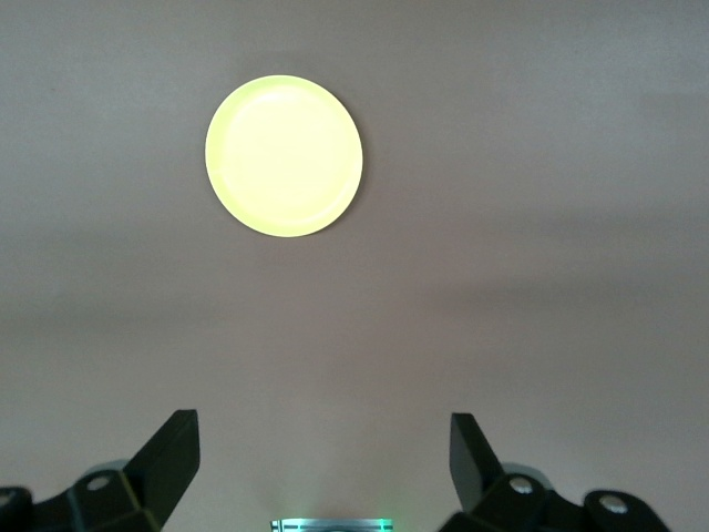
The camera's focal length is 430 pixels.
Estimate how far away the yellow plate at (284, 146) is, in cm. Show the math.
Real size ≈ 18.6 cm
Edge pixels: (283, 75), (283, 236)
Size in the image = 236 − 75 = 161 px
Depth = focal length × real size ÷ size in the image = 430 × 18.6 ÷ 161 = 49.7 cm
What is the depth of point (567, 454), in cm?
63.7
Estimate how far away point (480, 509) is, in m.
0.096
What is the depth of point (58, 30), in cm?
48.1
